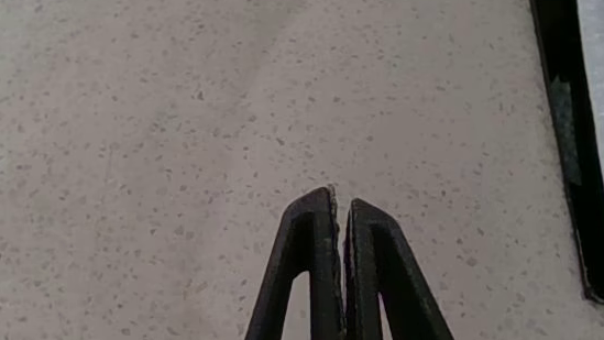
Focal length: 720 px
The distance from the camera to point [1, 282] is 297 millimeters.
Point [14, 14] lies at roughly 392 millimeters from the camera.
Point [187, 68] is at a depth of 370 millimeters.
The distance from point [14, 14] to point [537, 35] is 280 millimeters.
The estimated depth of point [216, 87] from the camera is 363 millimeters.
